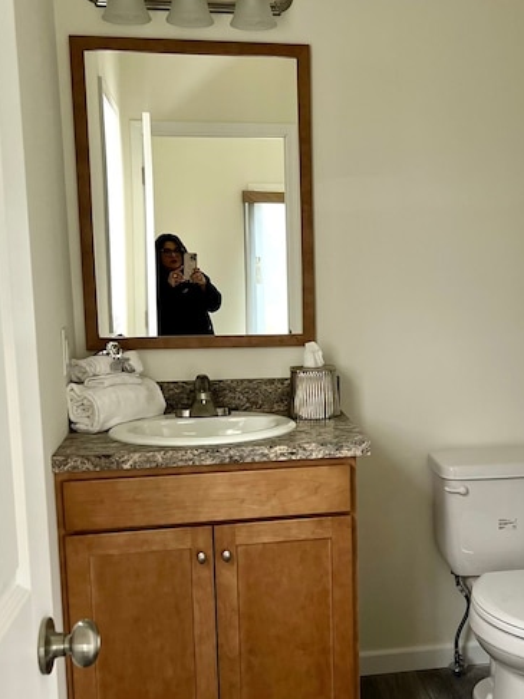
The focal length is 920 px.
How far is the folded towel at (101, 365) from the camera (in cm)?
266.4
